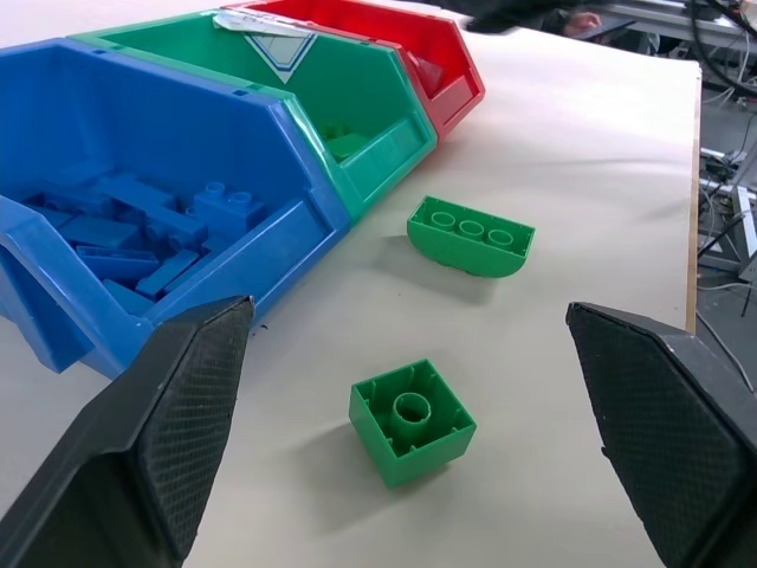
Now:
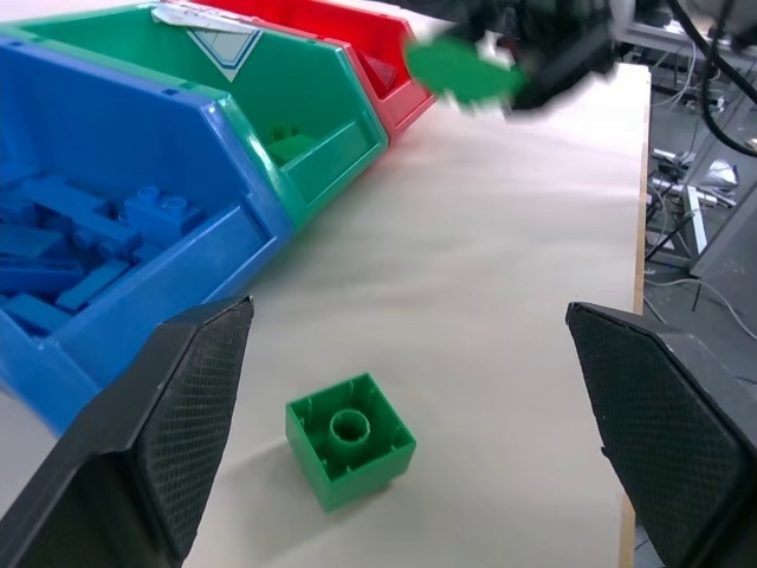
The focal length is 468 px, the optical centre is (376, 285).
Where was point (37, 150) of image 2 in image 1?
[112, 150]
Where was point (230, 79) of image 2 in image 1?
[284, 81]
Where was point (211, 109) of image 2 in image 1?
[277, 109]
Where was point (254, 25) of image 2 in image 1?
[309, 29]
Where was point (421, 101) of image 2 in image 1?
[468, 100]
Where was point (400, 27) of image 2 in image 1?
[447, 28]
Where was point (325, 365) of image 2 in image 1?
[381, 353]
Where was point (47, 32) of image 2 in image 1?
[124, 40]
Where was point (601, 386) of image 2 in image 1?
on the gripper
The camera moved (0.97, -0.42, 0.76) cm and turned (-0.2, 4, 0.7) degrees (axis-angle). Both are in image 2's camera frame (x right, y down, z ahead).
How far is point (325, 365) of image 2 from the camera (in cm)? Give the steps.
In image 1: (381, 353)
Lens distortion: small
With the camera's turn undone = (381, 353) rotated by (0.2, -4, -0.7) degrees = (349, 352)
Disparity in x = 349 - 325 = 24 px
Pixels from centre = 349 - 376 = -27 px
Depth = (focal length * move right - pixels from centre * move ahead) / disparity = (468 * 0.97 - (-27) * 0.76) / 24 = (453.96 - (-20.52)) / 24 = 474.48 / 24 = 19.8 cm
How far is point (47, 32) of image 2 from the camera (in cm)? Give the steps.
In image 1: (124, 40)
Lens distortion: small
With the camera's turn undone = (124, 40) rotated by (0.2, -4, -0.7) degrees = (76, 31)
Disparity in x = 76 - 47 = 29 px
Pixels from centre = 76 - 376 = -300 px
Depth = (focal length * move right - pixels from centre * move ahead) / disparity = (468 * 0.97 - (-300) * 0.76) / 29 = (453.96 - (-228)) / 29 = 681.96 / 29 = 23.5 cm
